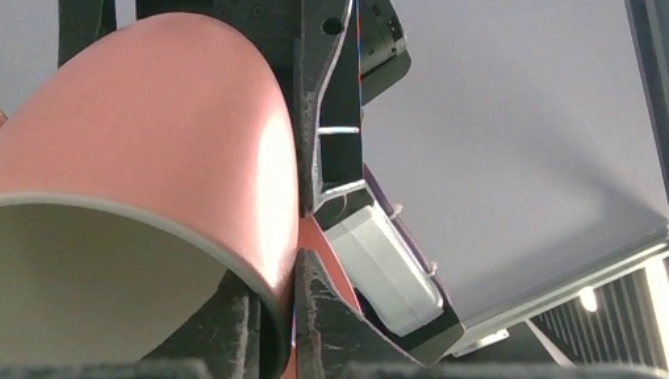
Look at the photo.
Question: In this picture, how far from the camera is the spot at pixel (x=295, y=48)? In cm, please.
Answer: 20.9 cm

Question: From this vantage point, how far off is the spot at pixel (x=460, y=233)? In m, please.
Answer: 0.926 m

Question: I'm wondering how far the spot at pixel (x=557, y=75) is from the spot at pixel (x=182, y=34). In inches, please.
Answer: 32.3 in

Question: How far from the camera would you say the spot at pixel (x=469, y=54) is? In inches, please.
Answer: 32.9 in

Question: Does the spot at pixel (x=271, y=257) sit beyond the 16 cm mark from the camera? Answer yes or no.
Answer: No

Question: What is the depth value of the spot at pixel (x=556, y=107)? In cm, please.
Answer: 89.0 cm

